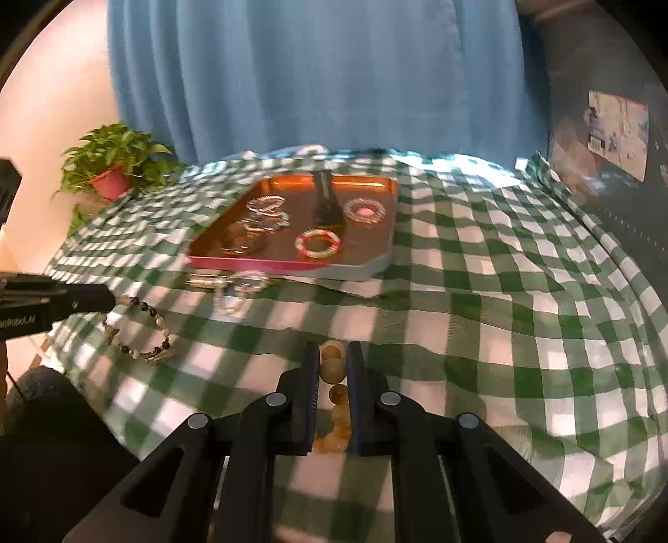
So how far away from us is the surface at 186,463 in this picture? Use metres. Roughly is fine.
0.05 metres
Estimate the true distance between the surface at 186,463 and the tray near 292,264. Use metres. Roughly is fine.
0.20 metres
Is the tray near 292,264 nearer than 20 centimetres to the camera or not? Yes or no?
no
